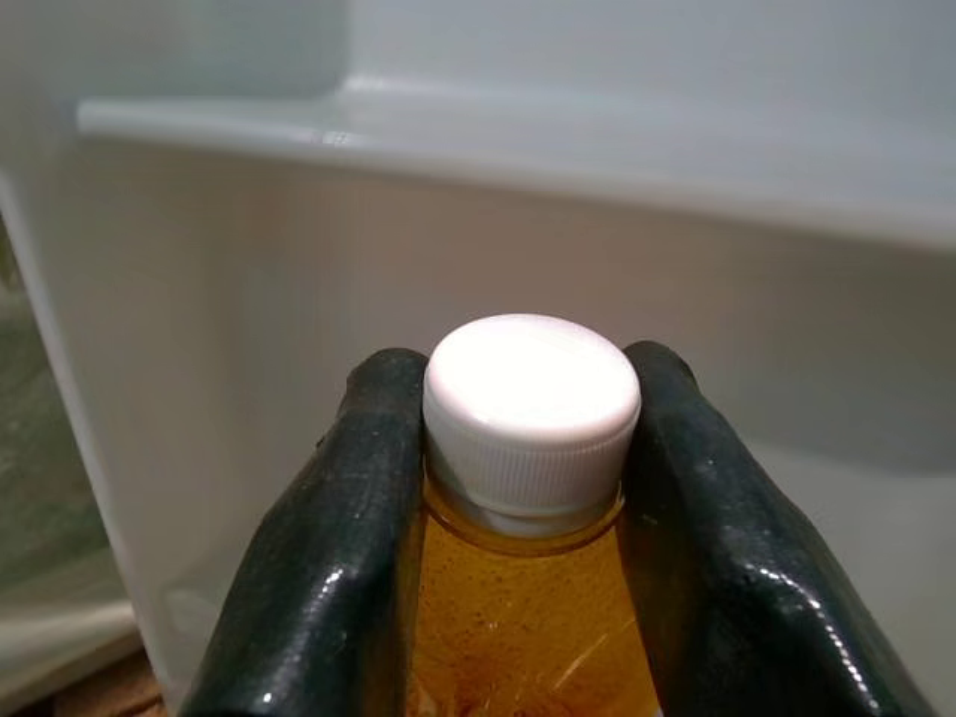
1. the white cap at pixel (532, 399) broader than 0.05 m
no
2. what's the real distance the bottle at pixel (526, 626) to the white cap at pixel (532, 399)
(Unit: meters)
0.038 m
